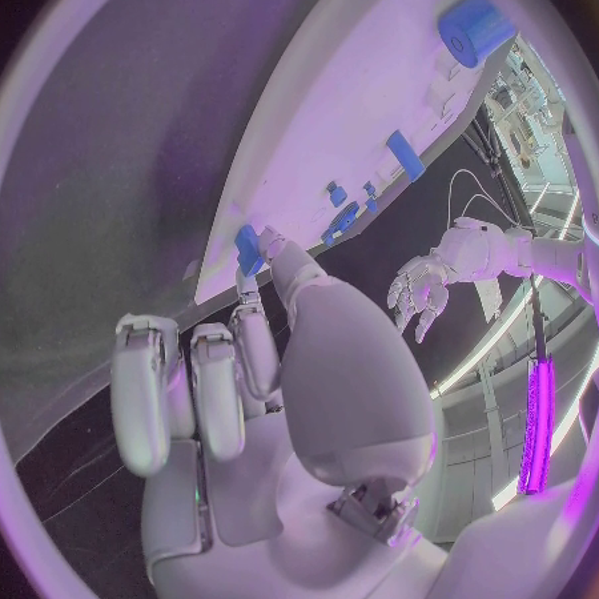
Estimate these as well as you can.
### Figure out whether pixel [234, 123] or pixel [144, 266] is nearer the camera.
pixel [234, 123]

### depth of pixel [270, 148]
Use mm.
approx. 74 mm

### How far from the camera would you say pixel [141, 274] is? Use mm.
approx. 86 mm

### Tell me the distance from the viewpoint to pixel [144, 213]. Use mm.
approx. 61 mm

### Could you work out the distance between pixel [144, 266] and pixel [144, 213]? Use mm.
approx. 36 mm

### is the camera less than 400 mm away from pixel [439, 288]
yep

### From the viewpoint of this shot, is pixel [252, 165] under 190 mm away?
yep

